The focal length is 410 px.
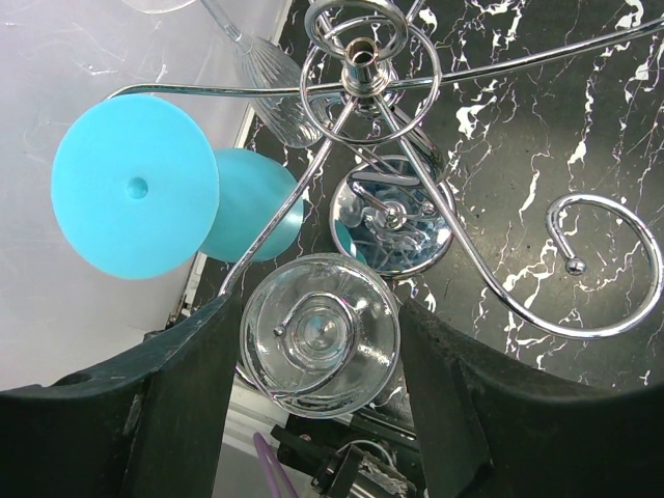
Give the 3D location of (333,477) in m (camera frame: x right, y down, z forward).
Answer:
(0.007, 0.185, 0.330)

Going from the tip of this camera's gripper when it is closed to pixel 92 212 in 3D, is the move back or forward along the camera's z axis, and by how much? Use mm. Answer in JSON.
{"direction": "forward", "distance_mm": 19}

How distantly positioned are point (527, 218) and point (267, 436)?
39.0 centimetres

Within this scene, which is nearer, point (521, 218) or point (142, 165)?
point (142, 165)

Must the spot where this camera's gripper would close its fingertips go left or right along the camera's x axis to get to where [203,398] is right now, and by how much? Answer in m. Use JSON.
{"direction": "left", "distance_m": 0.029}

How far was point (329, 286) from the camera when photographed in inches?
5.68

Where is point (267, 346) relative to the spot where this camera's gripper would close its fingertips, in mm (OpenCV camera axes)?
(-18, 14, -5)

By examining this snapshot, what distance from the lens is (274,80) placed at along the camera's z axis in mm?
275

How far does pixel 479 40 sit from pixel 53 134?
0.452m

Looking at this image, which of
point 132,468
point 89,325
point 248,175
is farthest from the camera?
point 89,325

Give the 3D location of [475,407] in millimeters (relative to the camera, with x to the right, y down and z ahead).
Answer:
(27, 27, 71)

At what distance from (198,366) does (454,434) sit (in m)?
0.060

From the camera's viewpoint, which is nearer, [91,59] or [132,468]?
[132,468]

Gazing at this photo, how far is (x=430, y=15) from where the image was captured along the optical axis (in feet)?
1.600

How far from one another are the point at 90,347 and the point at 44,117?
9.46 inches

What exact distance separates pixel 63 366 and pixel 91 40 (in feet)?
0.983

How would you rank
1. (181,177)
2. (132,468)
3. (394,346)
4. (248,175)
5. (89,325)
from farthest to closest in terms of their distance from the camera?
1. (89,325)
2. (248,175)
3. (181,177)
4. (394,346)
5. (132,468)

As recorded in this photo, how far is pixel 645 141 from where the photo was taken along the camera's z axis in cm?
42.9

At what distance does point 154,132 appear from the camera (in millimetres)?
164

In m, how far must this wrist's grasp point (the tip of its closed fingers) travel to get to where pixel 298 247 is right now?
0.347

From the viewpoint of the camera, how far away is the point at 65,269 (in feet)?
1.177

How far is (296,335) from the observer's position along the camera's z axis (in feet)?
0.471

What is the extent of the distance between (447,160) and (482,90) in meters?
0.091

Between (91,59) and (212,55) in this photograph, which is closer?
(91,59)

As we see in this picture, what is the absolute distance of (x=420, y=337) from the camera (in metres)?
0.111

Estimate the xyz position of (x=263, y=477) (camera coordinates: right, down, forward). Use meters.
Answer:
(-0.073, 0.268, 0.479)

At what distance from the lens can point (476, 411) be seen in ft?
0.233
